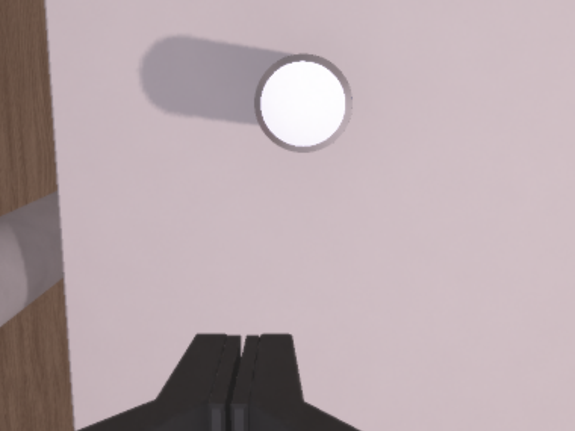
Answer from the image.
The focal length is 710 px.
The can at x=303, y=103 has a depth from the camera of 38 cm.
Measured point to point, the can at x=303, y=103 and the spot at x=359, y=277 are 19 cm apart.
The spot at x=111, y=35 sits 51 cm from the camera.
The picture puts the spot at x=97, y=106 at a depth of 52 cm.
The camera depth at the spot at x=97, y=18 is 50 cm.
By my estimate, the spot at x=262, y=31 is 50 cm from the camera.
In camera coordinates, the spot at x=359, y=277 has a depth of 53 cm.
